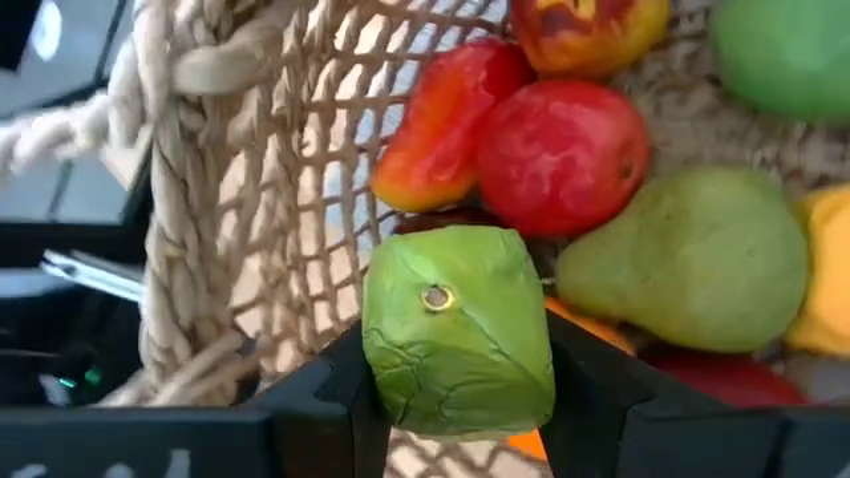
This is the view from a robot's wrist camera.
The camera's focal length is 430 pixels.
the green leafy vegetable at (456,329) grip opening (meters) = 0.032
depth at the red-orange mango at (432,122) (meters) = 0.230
farthest of the green leafy vegetable at (456,329) and the red apple at (561,157) = red apple
